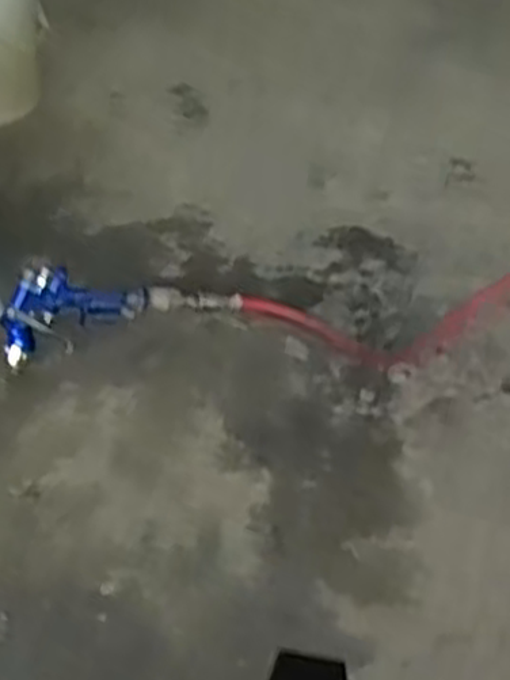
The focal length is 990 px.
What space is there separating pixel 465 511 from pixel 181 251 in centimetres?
63.4

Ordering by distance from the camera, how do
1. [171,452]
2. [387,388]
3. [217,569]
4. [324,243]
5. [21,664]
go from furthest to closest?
[324,243], [387,388], [171,452], [217,569], [21,664]

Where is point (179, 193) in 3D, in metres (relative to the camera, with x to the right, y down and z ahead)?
(-0.127, -0.240, 1.691)

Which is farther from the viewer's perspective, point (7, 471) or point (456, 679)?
point (7, 471)

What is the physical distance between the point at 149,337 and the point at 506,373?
1.520 ft

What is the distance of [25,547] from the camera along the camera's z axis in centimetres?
102.5

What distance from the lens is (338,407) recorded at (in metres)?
1.242

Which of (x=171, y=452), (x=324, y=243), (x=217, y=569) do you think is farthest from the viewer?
(x=324, y=243)

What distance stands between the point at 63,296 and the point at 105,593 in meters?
0.432

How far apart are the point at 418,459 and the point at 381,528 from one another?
0.126 meters

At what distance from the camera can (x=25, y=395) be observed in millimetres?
1254

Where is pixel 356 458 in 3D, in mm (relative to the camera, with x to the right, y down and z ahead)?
(118, 139, 1156)

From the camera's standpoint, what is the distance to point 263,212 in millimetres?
1766

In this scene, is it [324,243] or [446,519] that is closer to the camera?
[446,519]

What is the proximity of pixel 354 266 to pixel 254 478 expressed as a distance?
1.591 feet

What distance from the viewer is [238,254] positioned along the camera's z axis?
148.3 centimetres

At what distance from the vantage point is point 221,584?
984mm

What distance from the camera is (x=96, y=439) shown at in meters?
1.104

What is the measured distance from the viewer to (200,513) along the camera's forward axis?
106.9 cm

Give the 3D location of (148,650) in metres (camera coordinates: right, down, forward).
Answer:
(-0.101, 0.297, 0.912)

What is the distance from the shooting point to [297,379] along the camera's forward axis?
4.207 feet

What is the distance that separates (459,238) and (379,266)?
171 millimetres

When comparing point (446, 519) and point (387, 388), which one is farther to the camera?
point (387, 388)
